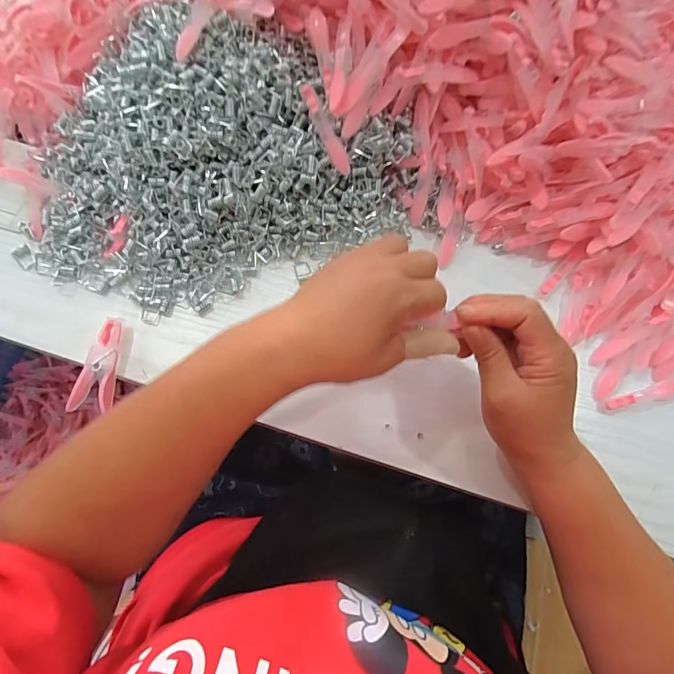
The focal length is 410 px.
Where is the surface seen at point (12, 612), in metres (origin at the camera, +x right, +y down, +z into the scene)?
(-0.141, 0.120, 0.180)

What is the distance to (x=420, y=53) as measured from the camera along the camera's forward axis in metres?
0.351

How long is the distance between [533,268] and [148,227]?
35.2 centimetres

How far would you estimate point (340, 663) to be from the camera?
0.214 meters

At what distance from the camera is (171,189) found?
0.357 meters

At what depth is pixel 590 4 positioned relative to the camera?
0.342m

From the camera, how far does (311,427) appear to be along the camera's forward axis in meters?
0.333

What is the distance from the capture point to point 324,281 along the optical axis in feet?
0.831

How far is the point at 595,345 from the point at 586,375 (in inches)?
1.11

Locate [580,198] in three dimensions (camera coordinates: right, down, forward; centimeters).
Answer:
(21.7, -12.3, 36.7)

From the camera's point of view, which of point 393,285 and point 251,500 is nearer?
point 393,285

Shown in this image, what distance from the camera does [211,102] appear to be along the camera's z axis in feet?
1.138

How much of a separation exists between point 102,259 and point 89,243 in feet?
0.059

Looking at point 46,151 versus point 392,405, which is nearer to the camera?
point 392,405

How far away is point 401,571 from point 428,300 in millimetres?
208

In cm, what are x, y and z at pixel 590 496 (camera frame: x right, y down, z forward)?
(16.2, 10.2, 26.4)

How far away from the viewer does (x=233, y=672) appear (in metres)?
0.192

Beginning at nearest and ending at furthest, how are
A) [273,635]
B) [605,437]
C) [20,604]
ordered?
[20,604], [273,635], [605,437]

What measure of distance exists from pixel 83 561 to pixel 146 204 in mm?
270

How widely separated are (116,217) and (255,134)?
0.143 m

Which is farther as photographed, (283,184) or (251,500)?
(251,500)

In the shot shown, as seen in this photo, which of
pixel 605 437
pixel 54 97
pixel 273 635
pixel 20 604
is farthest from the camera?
pixel 54 97

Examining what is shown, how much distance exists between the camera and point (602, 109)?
34.6cm
